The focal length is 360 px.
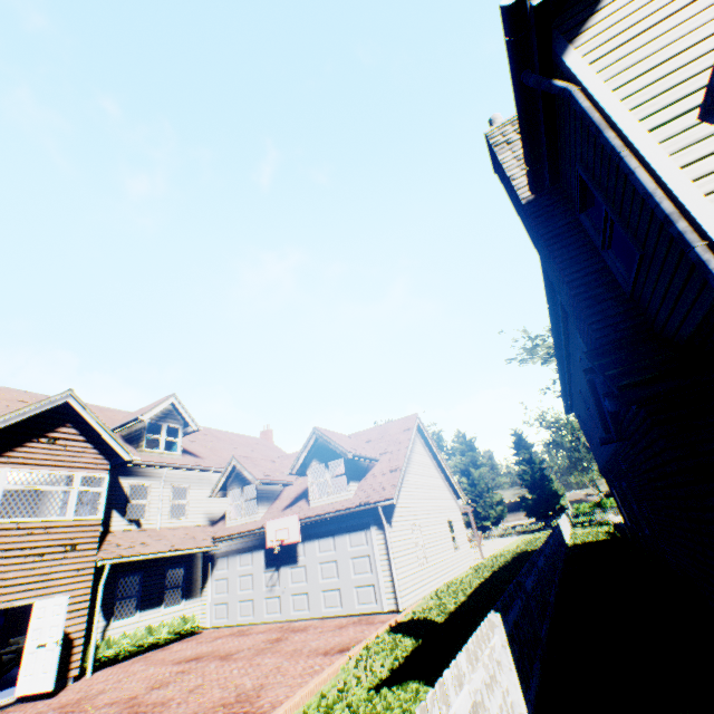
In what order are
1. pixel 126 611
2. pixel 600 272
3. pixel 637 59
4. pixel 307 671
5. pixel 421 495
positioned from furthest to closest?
pixel 126 611 → pixel 421 495 → pixel 307 671 → pixel 600 272 → pixel 637 59

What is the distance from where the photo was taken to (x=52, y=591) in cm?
1125

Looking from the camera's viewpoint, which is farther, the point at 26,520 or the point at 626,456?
the point at 26,520

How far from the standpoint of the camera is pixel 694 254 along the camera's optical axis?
275 centimetres

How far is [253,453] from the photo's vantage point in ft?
82.5

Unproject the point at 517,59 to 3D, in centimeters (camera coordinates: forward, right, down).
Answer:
(405, 181, -337)

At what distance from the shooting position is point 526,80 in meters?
4.13

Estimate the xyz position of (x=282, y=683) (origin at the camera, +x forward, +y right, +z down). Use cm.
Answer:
(774, -161, 707)

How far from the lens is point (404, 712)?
5.39 metres

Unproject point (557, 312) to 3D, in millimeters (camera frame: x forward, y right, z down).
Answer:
(9523, 5342, -1176)

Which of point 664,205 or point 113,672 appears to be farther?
point 113,672

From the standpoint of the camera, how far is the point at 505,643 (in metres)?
4.28

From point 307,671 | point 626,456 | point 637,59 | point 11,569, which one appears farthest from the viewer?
point 11,569

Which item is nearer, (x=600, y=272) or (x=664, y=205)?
(x=664, y=205)

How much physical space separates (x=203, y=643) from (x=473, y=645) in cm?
1385

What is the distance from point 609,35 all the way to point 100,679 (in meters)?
18.1

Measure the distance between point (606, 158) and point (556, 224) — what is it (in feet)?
5.61

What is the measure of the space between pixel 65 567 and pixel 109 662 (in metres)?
3.81

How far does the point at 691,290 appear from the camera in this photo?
3.25 meters

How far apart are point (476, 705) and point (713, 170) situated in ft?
16.3

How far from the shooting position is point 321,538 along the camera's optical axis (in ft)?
47.1

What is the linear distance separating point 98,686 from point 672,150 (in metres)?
16.5

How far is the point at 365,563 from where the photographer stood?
13172 mm
